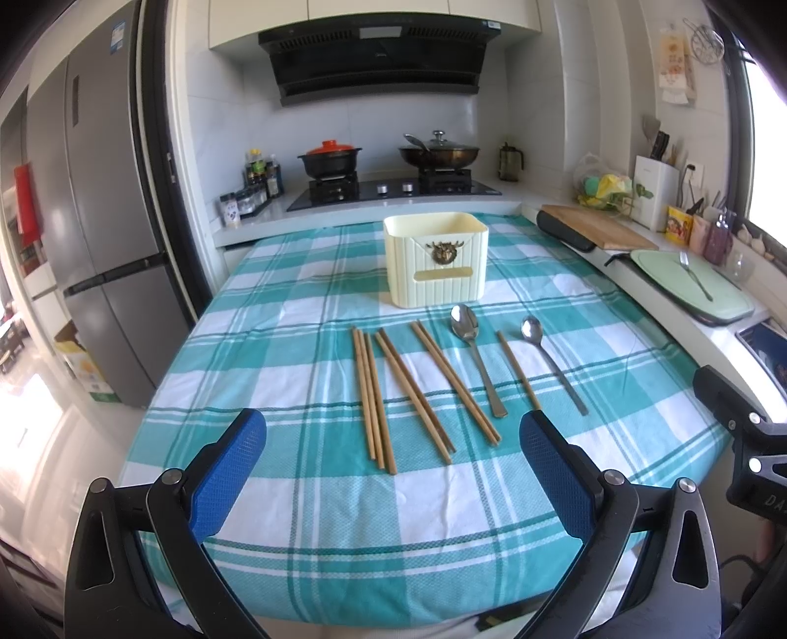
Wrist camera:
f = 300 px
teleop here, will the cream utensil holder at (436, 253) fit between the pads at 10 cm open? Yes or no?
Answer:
no
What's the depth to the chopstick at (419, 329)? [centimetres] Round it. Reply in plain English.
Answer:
The range from the camera to the chopstick at (419, 329) is 45 cm.
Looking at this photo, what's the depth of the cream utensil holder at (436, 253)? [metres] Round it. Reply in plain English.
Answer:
The estimated depth of the cream utensil holder at (436, 253) from the camera is 0.45 m.
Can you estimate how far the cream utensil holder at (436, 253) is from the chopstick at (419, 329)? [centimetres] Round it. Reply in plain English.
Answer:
Measured point to point, the chopstick at (419, 329) and the cream utensil holder at (436, 253) are 12 cm apart.
